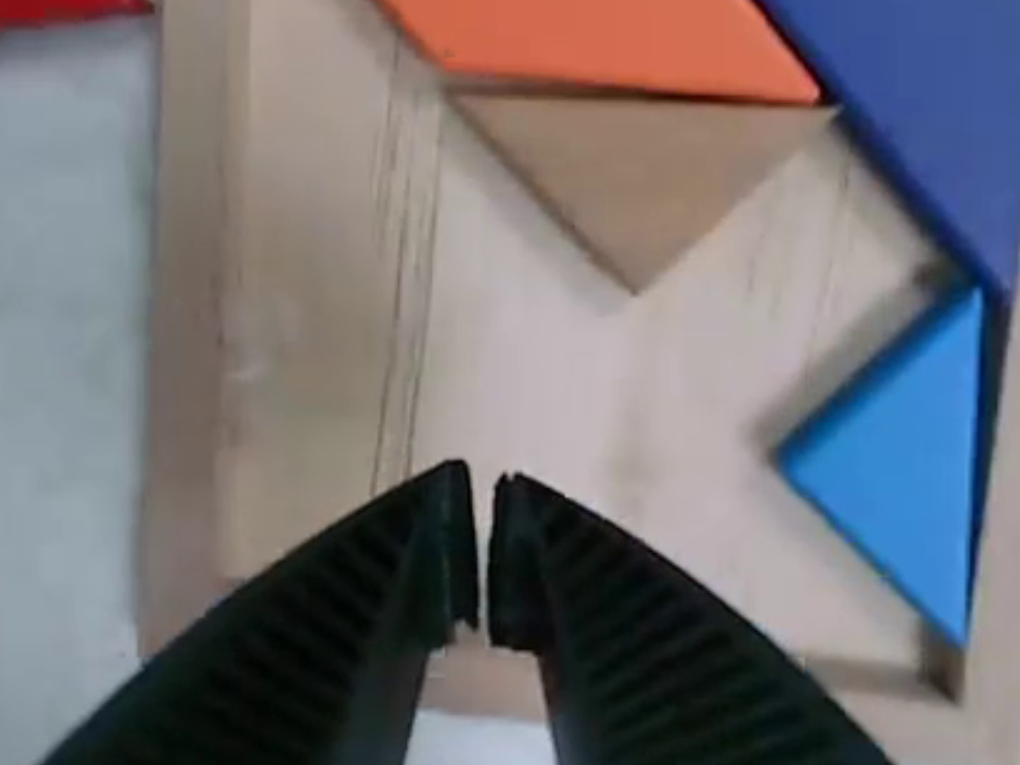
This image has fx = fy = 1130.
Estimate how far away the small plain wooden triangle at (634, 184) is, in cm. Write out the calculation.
Actual size ~ 2.6 cm
Edges: (628, 288), (640, 98)
Size in the image = sqrt((640 - 628)**2 + (288 - 98)**2) = 190 px
Depth = focal length * actual size / size in the image = 1130 * 2.6 / 190 = 15.5 cm
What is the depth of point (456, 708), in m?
0.17
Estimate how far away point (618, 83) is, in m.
0.15
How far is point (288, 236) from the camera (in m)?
0.17
